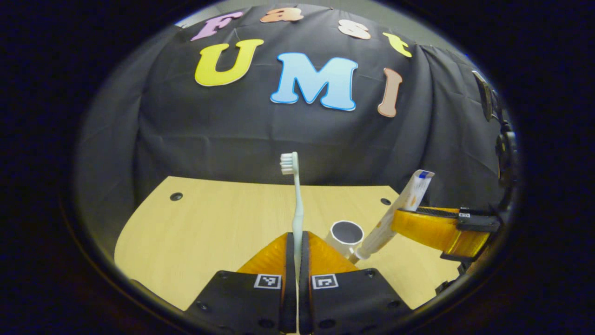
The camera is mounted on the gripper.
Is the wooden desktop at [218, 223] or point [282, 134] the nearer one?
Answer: The wooden desktop at [218, 223] sits closer.
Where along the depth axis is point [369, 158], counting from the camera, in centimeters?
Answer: I'd estimate 74.5 cm.
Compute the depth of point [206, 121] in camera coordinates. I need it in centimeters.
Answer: Around 58.0 cm.
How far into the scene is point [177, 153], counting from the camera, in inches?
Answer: Close to 24.3 in.
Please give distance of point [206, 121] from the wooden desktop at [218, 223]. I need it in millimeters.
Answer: I get 531 mm.
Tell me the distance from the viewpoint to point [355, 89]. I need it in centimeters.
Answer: It's roughly 58.5 cm from the lens.
